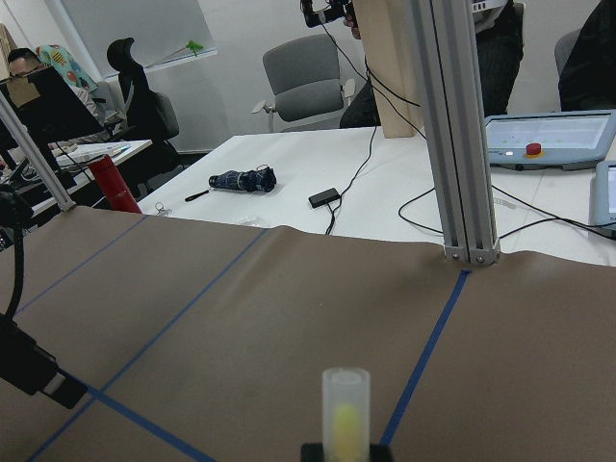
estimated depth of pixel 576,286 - 0.519 meters
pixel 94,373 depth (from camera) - 0.656 meters
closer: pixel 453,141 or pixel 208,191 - pixel 453,141
